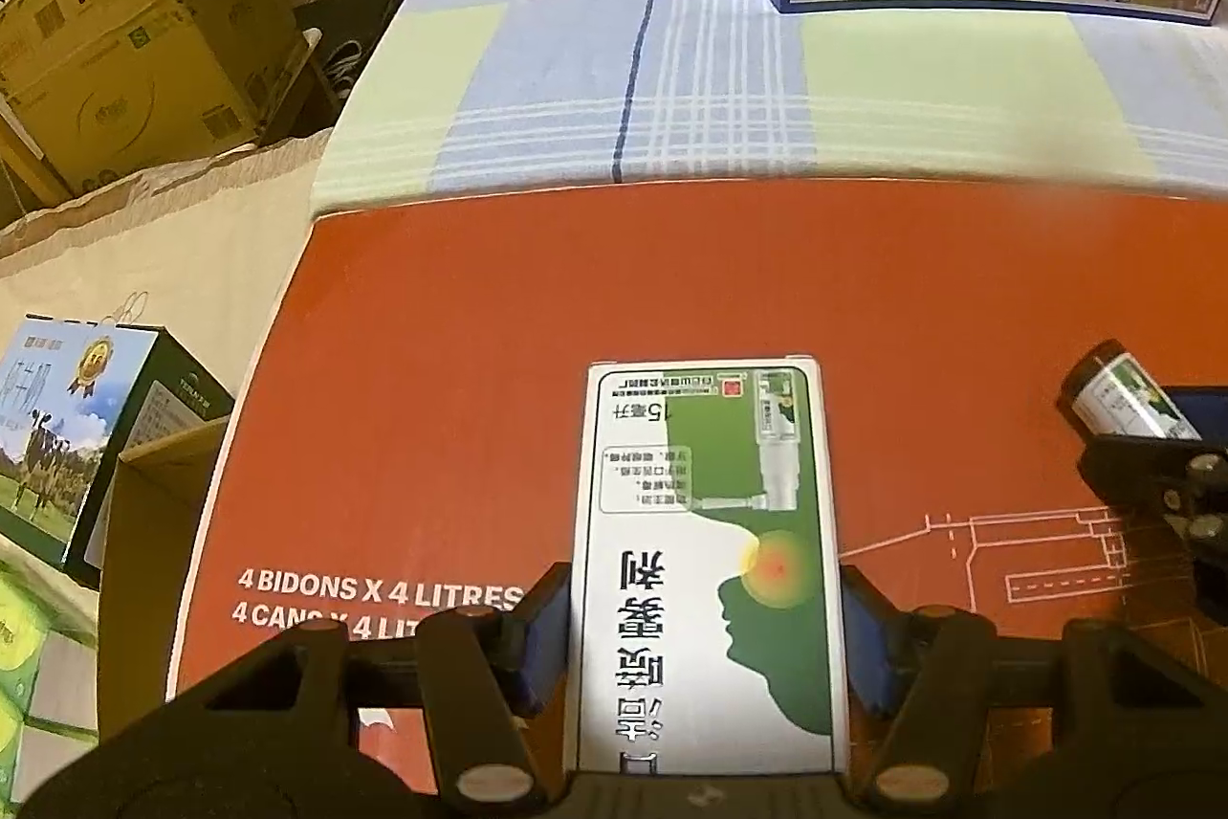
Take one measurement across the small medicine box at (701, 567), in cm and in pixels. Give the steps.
Physical size: about 5.3 cm
Opposite edges: (572, 569), (837, 565)
Size in the image = sqrt((837 - 572)^2 + (569 - 565)^2) = 265 px
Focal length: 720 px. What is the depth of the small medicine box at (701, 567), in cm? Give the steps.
Depth = focal length * physical size / size in the image = 720 * 5.3 / 265 = 14.4 cm
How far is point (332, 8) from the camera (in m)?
1.20
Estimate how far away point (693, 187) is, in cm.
24.3
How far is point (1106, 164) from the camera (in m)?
0.24
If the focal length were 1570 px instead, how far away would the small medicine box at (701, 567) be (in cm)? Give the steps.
Depth = focal length * physical size / size in the image = 1570 * 5.3 / 265 = 31.4 cm
